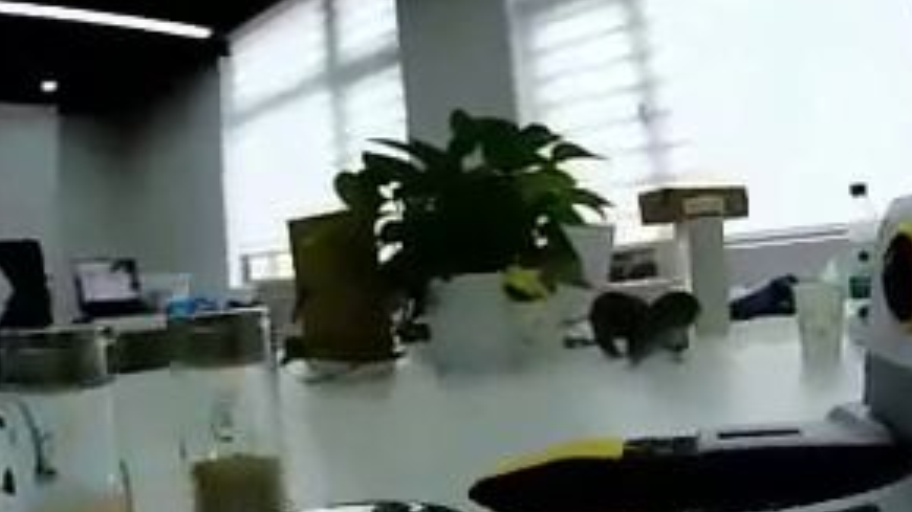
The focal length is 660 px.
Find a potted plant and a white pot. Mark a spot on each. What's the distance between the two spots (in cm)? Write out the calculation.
Potted plant: pixel (476, 212), depth ~ 90.6 cm
White pot: pixel (482, 334), depth ~ 87.9 cm
Gap across the image ~ 16.7 cm
Depth gap = 90.6 - 87.9 = 2.7 cm
Straight-line distance = sqrt(gap across the image**2 + depth gap**2) = sqrt(16.7**2 + 2.7**2) = 16.9 cm
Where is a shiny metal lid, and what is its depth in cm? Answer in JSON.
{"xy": [64, 353], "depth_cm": 24.7}
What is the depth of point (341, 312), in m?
1.075
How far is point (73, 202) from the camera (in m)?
4.945
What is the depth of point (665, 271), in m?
1.724
